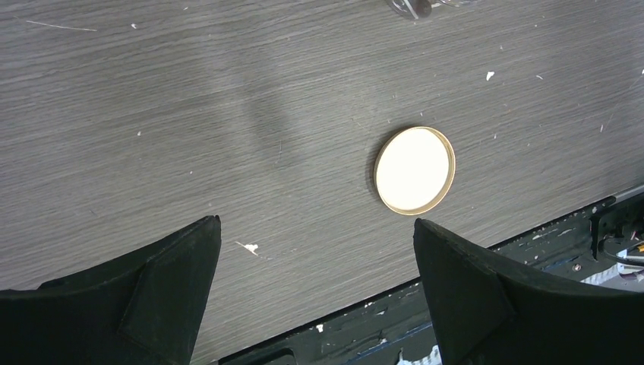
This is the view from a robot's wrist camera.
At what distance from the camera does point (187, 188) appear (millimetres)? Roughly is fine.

approximately 259 mm

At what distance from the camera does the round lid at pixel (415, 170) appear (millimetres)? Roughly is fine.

approximately 317 mm

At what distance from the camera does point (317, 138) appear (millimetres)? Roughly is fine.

approximately 282 mm

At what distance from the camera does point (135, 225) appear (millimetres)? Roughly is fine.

approximately 254 mm

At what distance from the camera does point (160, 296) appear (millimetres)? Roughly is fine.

approximately 94 mm

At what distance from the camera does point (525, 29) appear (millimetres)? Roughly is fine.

approximately 318 mm

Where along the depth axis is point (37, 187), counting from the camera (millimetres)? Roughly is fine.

approximately 228 mm

